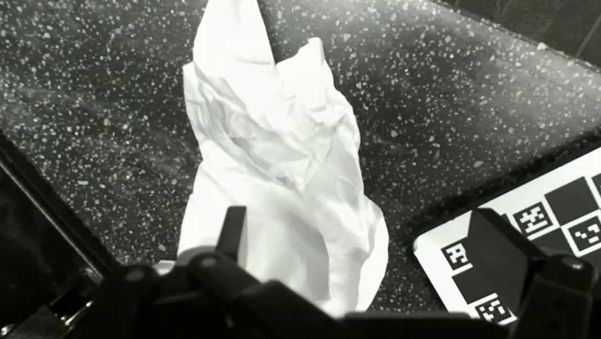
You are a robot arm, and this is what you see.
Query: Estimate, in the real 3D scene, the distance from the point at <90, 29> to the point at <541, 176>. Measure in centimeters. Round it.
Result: About 25 centimeters
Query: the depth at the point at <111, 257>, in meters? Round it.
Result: About 0.26 meters
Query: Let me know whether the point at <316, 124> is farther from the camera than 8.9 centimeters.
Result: Yes
